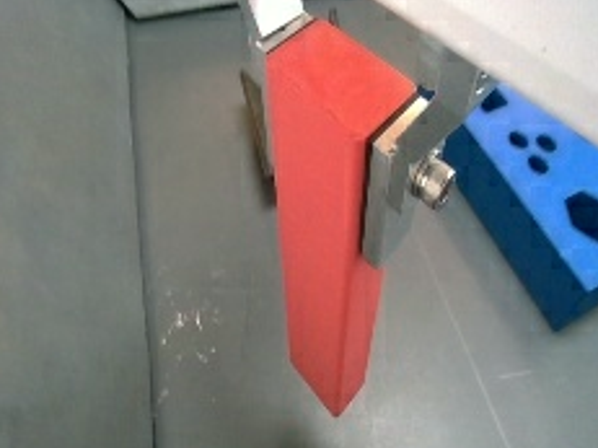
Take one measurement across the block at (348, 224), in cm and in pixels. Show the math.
Physical size ~ 14.7 cm
Opposite edges: (336, 28), (359, 390)
Size in the image = sqrt((359 - 336)**2 + (390 - 28)**2) = 363 px
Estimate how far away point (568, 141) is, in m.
0.377
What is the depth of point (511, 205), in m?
0.354
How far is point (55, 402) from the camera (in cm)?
24.6
